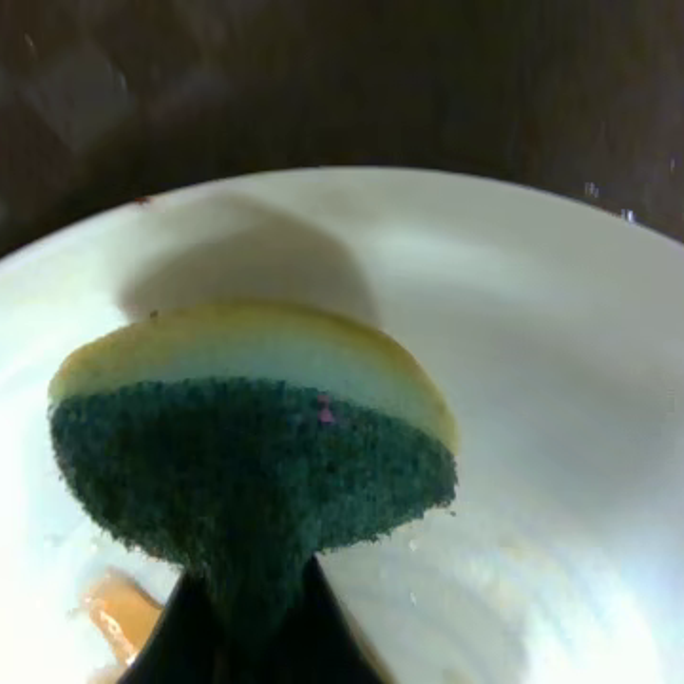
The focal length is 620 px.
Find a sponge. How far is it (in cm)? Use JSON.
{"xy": [255, 456], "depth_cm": 6.8}
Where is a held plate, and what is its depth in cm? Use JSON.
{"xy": [637, 437], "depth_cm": 10.0}
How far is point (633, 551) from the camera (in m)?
0.106
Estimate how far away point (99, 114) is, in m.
0.093
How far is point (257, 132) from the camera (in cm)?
10.0
